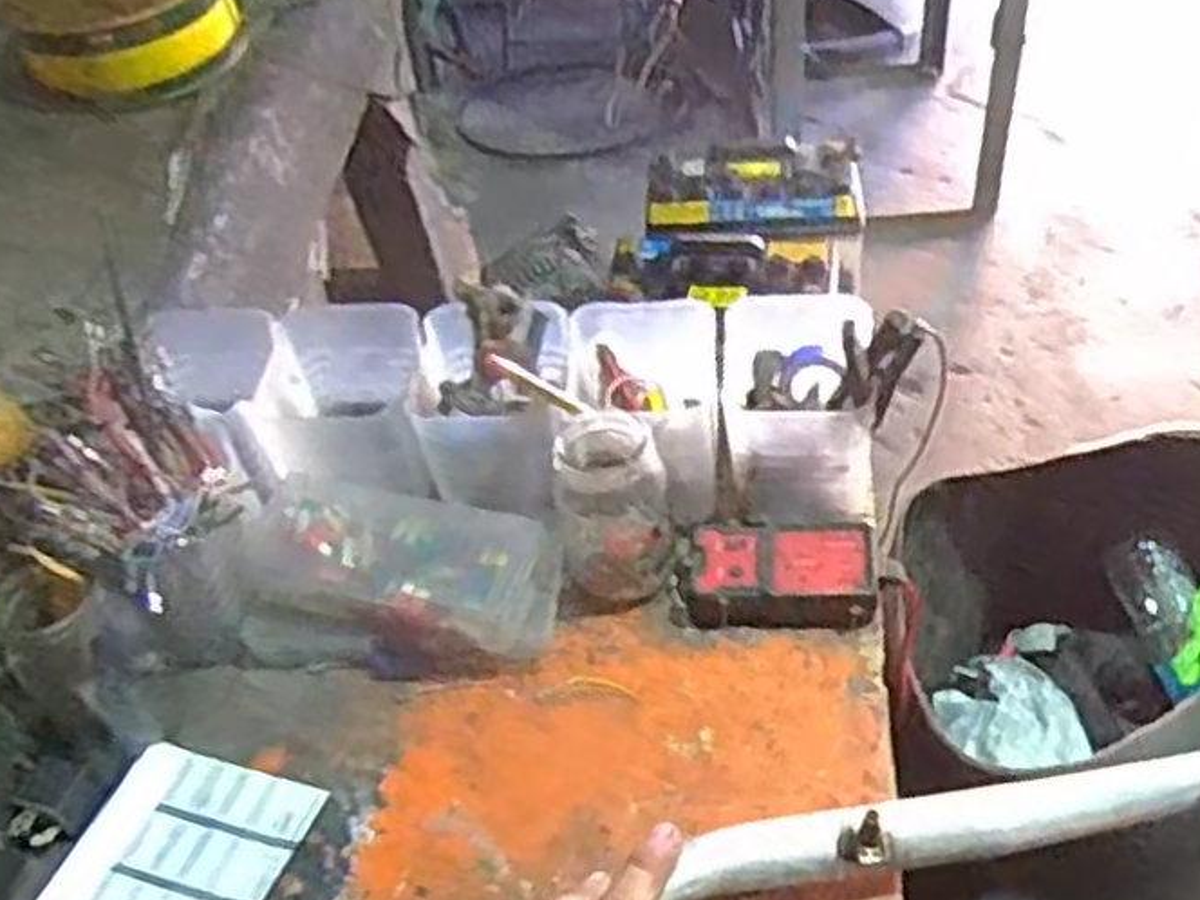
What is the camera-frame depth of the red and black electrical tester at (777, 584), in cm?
70.5
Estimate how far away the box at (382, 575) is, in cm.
69.5
